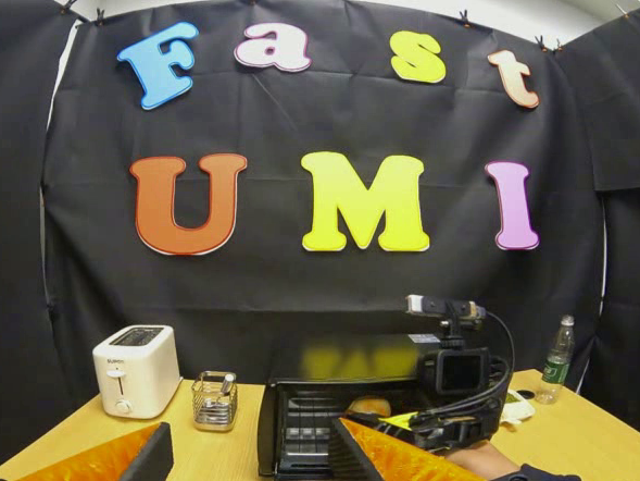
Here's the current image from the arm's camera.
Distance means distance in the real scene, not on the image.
The point at (310, 457) and the point at (542, 199) are 1.071 metres apart.
Measured from the camera, the point at (310, 457) sits behind the point at (127, 480) by 0.347 metres.
Relative to the camera, the point at (542, 199) sits at a depth of 0.972 metres.
Seen from the camera, the point at (300, 447) lies at a depth of 0.437 metres.
Checking the point at (127, 372) against the point at (408, 238), the farther from the camera turns out to be the point at (408, 238).
